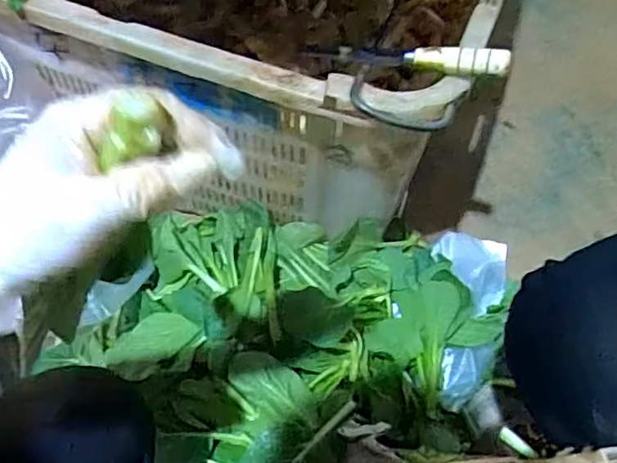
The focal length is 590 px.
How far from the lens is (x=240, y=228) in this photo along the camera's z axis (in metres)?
0.788

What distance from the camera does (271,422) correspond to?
0.607m

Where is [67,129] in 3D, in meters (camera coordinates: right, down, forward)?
(-0.101, -0.043, 0.249)

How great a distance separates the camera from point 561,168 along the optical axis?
3.159ft

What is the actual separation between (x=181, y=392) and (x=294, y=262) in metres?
0.210

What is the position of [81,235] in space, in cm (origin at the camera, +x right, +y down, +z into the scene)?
(-9.8, 0.2, 25.6)

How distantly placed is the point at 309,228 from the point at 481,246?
0.269 meters

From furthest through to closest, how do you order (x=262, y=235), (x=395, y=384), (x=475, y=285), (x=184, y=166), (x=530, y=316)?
(x=475, y=285)
(x=262, y=235)
(x=395, y=384)
(x=530, y=316)
(x=184, y=166)

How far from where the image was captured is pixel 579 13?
44.37 inches

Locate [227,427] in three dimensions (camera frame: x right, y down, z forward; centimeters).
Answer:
(-8.5, 20.6, 62.3)

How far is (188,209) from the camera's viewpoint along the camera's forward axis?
0.845 m

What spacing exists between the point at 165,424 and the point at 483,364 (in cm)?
37.7

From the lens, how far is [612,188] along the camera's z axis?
0.934 meters

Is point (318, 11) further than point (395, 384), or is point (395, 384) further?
point (318, 11)

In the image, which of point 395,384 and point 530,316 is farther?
point 395,384

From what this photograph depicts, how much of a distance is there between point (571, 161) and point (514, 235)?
0.194 metres

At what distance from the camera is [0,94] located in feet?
2.153

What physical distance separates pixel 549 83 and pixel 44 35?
0.840m

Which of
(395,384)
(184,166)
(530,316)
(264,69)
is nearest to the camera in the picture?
(184,166)

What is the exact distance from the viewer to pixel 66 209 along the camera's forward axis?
0.253 m

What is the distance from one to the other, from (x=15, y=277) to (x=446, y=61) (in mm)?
417

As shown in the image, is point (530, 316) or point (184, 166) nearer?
point (184, 166)

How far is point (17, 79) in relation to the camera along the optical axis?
0.673 m
